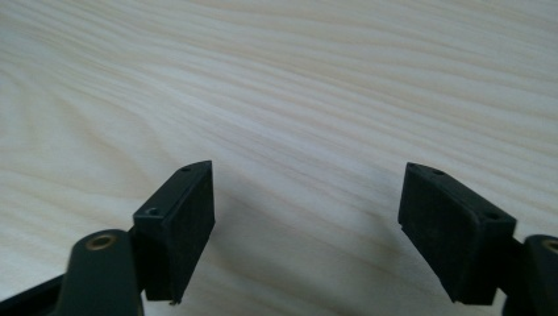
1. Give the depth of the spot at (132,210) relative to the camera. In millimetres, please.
Looks like 108 millimeters.
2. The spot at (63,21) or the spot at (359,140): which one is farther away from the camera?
My answer is the spot at (63,21).
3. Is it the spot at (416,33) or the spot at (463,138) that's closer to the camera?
The spot at (463,138) is nearer the lens.
